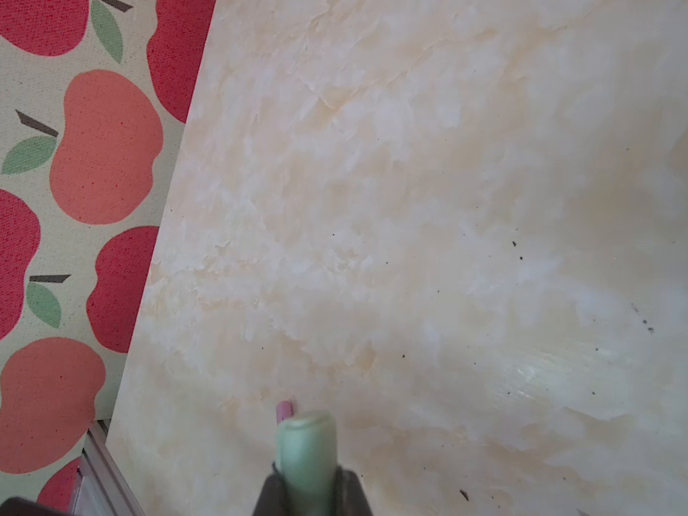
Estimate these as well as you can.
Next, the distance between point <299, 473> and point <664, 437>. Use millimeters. 187 mm.
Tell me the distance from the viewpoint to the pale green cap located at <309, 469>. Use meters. 0.087 m.
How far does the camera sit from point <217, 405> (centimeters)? 39.5 cm.
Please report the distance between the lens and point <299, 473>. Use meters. 0.087 m.
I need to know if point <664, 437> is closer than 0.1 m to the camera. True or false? False.
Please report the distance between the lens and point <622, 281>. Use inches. 8.4 in.
